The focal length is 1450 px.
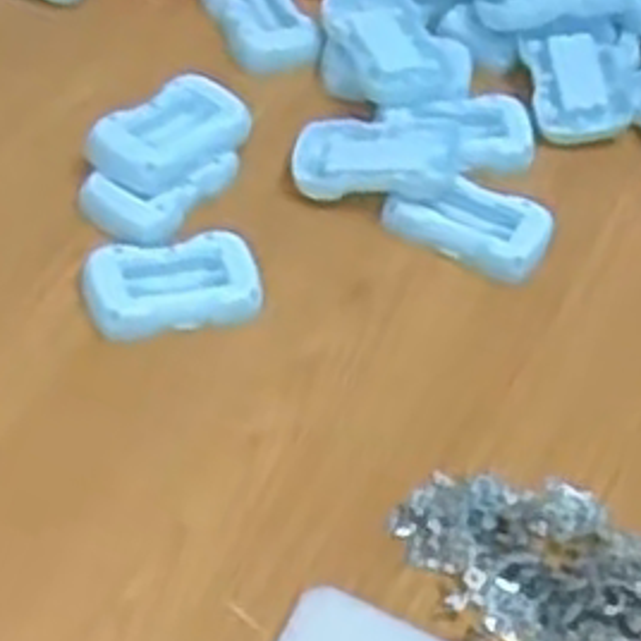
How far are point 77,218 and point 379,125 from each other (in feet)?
0.60

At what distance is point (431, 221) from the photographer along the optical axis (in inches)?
31.74

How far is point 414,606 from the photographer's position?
0.65 m

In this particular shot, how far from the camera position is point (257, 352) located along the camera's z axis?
2.402 feet

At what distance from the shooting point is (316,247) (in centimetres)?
79.9

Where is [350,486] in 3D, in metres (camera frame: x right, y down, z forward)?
(0.014, 0.080, 0.696)

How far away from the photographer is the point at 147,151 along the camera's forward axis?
30.58 inches

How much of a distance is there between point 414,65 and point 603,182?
0.439ft

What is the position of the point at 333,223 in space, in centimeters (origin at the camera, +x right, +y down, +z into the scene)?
(0.7, -5.3, 81.0)

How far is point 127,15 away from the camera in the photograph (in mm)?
896

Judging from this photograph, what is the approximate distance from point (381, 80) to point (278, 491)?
11.30 inches

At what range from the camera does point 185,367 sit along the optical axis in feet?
2.34

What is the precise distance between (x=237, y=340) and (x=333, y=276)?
8.6 centimetres

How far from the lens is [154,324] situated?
0.73 meters

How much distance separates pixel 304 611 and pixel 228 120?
0.30 meters

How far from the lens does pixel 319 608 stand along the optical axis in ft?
2.07

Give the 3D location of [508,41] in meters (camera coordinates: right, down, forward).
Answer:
(0.113, -0.169, 0.908)
